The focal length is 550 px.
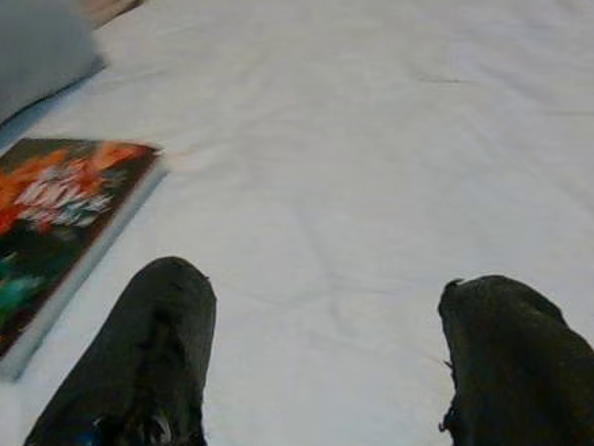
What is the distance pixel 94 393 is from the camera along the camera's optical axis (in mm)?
62

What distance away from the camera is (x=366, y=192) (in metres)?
0.396

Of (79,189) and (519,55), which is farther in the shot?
(519,55)

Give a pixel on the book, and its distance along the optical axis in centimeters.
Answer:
(2,241), 37.0 centimeters

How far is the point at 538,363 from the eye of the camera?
2.73 inches

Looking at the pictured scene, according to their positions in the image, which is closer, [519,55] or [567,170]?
[567,170]

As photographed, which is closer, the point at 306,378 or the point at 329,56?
the point at 306,378

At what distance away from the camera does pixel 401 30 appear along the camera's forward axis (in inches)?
22.79

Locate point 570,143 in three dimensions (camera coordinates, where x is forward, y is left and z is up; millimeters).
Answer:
(420, -206, 60)

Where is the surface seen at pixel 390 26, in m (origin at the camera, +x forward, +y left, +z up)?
(0.586, -0.098, 0.206)

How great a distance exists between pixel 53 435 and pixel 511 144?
41.9cm

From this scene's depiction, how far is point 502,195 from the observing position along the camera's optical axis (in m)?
0.384

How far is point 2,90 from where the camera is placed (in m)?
0.482

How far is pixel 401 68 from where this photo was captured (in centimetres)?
52.1

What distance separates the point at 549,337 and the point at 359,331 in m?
0.241

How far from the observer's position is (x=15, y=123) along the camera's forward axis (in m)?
0.503

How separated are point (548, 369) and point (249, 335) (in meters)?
0.256
